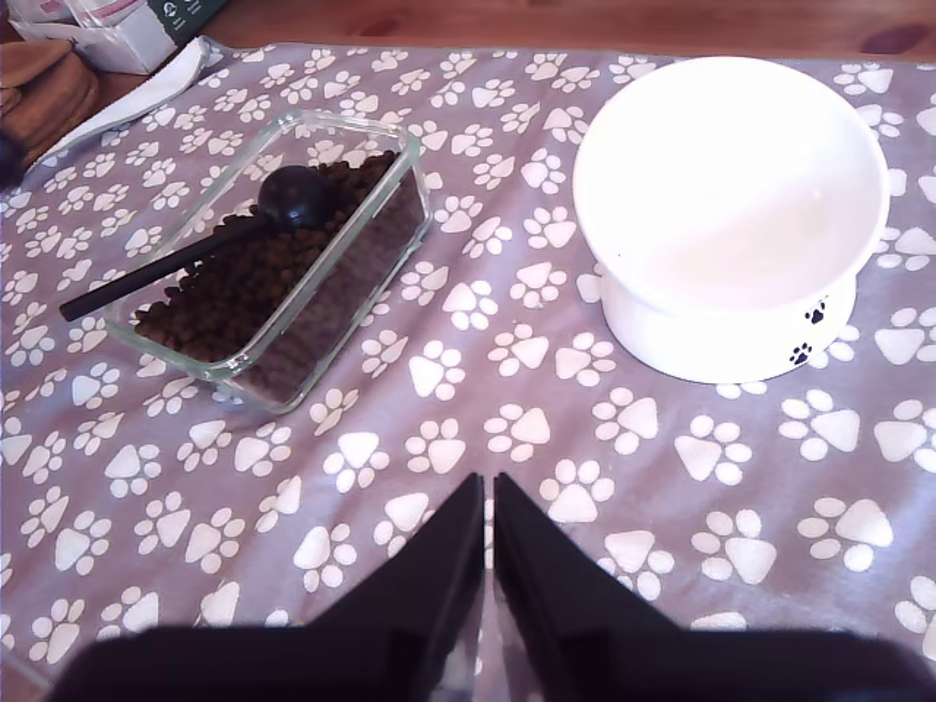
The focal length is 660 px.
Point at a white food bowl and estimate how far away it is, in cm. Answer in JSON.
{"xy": [733, 198], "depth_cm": 31.8}
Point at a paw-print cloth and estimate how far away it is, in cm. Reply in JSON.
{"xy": [771, 503], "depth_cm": 27.7}
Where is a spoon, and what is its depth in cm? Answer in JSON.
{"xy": [294, 198], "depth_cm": 38.9}
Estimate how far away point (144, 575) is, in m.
0.338
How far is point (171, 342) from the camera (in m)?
0.356
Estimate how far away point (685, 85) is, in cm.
30.9
